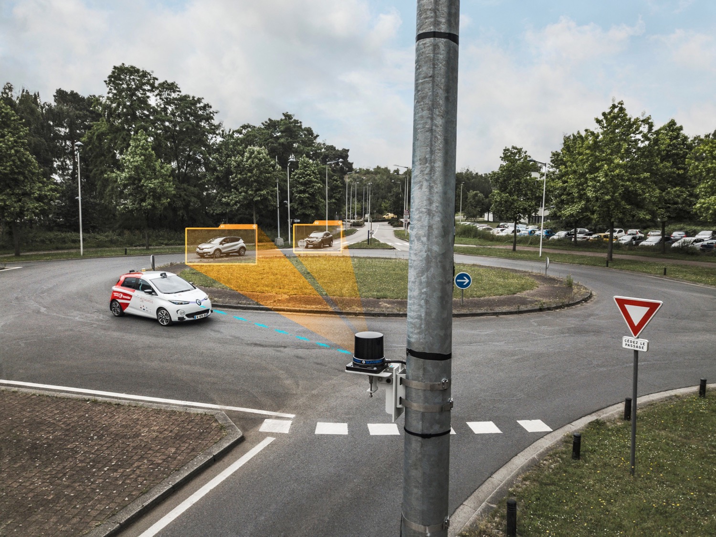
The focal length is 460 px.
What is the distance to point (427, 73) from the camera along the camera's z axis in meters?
2.62

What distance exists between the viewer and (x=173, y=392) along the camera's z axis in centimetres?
880

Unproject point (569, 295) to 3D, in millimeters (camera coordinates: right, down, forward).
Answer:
(9012, 1171, 19547)

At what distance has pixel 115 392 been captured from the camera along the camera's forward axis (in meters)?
8.80

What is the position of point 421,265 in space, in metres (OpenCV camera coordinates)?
(0.37, -0.02, 2.69)

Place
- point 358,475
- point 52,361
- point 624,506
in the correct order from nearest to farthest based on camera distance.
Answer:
point 624,506
point 358,475
point 52,361

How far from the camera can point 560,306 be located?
17.6 m

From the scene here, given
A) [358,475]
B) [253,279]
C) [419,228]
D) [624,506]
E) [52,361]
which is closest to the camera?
[419,228]

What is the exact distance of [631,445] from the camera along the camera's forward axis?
5926 mm

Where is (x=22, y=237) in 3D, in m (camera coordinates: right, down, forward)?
(-30.19, -2.77, 41.25)

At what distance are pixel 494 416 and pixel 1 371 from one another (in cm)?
1028

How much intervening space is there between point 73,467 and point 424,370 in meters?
5.55

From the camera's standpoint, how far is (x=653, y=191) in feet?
103

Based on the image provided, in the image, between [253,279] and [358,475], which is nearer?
[358,475]

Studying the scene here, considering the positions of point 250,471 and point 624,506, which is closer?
point 624,506

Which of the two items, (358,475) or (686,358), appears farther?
(686,358)

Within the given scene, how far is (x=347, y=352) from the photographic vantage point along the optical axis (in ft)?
37.6

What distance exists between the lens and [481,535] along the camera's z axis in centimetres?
470

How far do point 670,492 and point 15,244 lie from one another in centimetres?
4274

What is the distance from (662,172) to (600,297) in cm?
1935

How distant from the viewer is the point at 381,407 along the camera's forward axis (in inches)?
325

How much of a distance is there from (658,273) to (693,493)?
2596 centimetres

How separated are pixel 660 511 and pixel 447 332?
4271 mm
